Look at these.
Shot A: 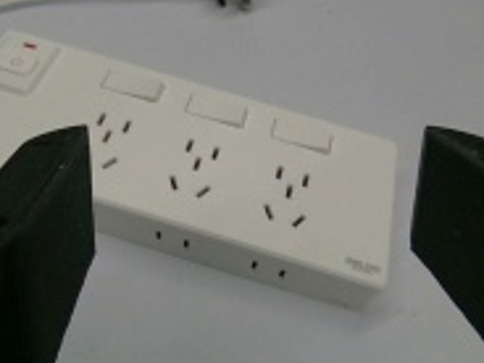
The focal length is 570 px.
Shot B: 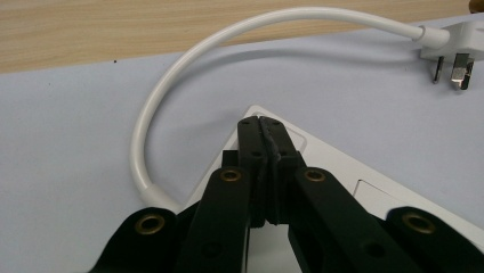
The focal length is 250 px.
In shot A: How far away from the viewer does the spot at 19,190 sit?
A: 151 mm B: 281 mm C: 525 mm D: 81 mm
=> D: 81 mm
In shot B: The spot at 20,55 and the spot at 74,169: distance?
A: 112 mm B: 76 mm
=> A: 112 mm
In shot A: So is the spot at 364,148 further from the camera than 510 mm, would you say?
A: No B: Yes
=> A: No
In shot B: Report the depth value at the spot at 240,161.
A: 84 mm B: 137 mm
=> A: 84 mm
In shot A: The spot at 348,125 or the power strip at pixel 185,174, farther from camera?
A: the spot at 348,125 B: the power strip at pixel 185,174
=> A: the spot at 348,125
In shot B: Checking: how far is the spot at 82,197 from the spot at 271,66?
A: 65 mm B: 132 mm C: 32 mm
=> B: 132 mm
